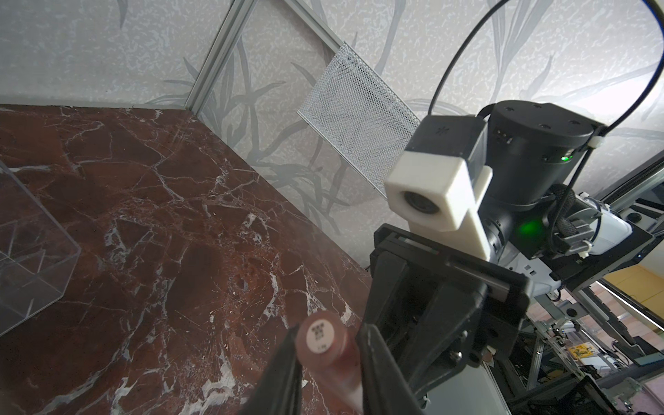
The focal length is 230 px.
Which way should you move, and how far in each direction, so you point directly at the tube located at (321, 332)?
Left by 3 millimetres, then up by 16 millimetres
